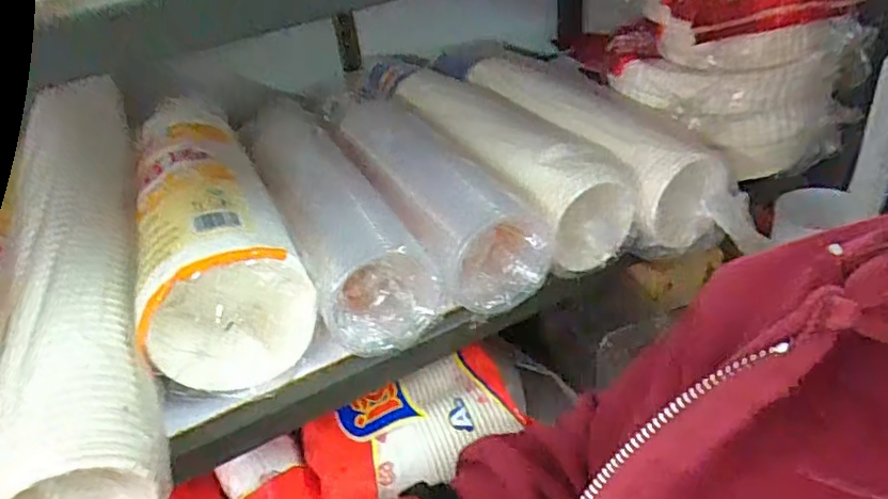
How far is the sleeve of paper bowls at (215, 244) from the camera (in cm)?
58.9
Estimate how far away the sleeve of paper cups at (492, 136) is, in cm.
65.8
